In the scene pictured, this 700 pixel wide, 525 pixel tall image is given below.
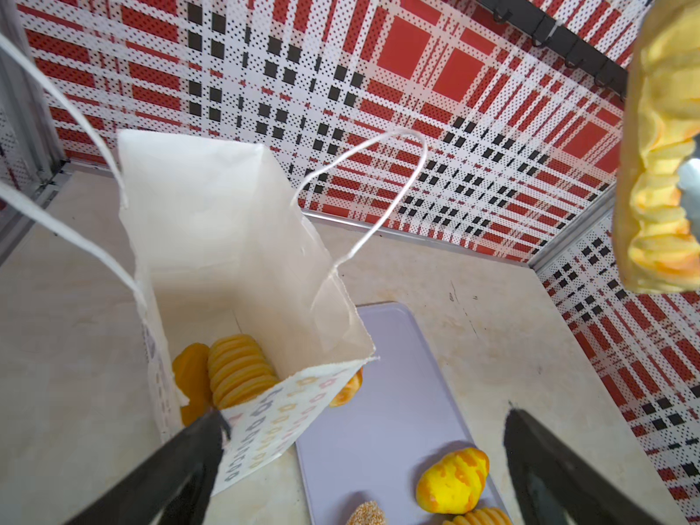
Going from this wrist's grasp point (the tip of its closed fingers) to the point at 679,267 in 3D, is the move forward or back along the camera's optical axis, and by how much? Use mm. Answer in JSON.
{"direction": "forward", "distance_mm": 43}

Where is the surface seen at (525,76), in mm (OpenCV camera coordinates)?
(327, -324, 531)

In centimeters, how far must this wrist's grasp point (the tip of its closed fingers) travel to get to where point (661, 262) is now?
16.5

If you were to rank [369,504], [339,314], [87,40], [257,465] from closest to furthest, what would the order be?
[339,314] → [257,465] → [369,504] → [87,40]

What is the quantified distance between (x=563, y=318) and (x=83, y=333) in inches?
39.24

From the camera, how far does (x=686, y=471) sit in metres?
0.573

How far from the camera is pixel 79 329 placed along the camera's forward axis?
1.250 ft

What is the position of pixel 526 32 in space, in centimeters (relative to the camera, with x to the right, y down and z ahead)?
(27.2, -33.2, 43.8)

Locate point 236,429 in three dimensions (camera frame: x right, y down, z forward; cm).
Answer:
(-6.6, 9.2, 17.8)

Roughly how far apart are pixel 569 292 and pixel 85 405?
1.061 meters

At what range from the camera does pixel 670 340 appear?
620mm

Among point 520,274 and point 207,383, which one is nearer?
point 207,383

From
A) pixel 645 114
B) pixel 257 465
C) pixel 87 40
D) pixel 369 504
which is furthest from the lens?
pixel 87 40

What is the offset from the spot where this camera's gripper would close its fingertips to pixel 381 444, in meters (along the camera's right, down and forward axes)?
(0.041, 0.189, 0.322)

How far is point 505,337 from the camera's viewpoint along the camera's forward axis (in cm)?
65.0

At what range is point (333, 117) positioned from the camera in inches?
22.18

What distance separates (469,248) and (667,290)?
0.754 meters

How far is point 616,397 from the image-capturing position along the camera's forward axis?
69.8 cm

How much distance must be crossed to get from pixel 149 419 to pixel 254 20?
51.8 cm

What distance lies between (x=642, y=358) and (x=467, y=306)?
43.0 centimetres

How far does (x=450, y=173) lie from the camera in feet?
2.253

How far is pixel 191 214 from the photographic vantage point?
30.1 centimetres

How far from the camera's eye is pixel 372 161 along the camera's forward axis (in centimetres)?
64.6

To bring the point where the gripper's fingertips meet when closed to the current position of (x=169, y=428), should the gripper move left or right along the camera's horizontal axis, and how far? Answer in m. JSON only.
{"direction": "left", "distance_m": 0.114}

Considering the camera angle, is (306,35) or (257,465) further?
(306,35)

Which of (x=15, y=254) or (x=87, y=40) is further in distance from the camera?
(x=87, y=40)

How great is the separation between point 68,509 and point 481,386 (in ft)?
1.866
